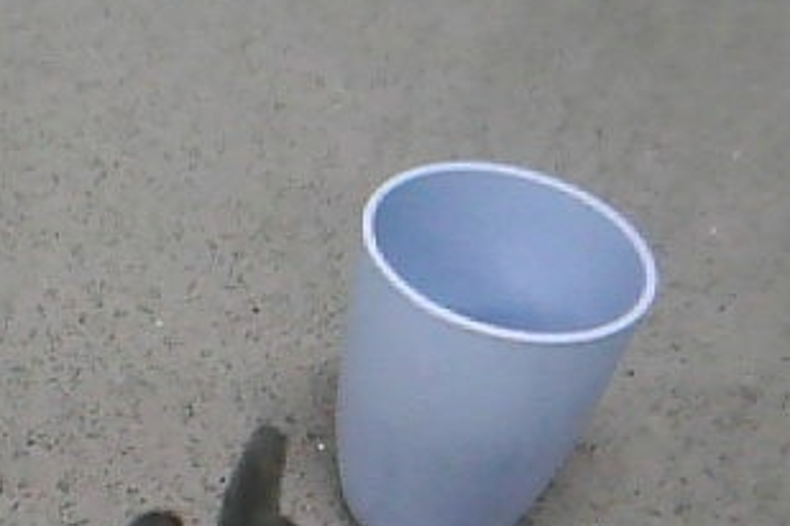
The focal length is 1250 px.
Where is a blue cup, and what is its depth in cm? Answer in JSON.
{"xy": [507, 284], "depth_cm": 38.1}
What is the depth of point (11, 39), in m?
0.600
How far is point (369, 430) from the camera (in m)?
0.352
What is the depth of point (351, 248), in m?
0.502
